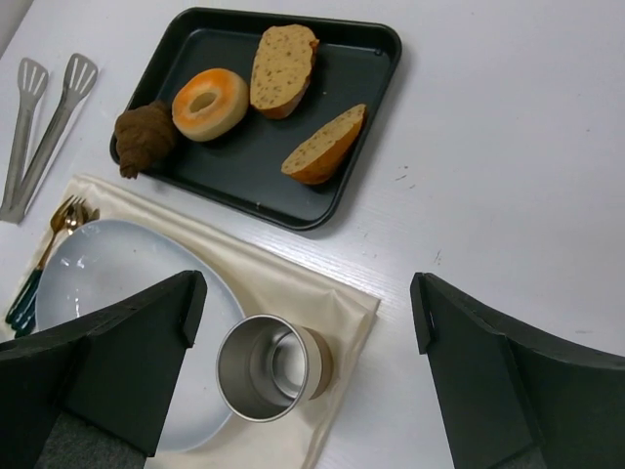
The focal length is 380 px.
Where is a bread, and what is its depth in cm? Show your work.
Location: (287, 48)
Opposite edges: (270, 117), (293, 24)
Apparent size = √((293 - 270)² + (117 - 24)²) = 96 px
Physical size ≈ 11.4 cm
Depth = focal length · physical size / apparent size = 380 · 11.4 / 96 = 45.1 cm
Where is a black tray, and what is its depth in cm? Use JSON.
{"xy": [232, 170], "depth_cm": 44.9}
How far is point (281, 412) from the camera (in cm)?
29.1
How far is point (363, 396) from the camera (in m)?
0.333
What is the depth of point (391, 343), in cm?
33.7
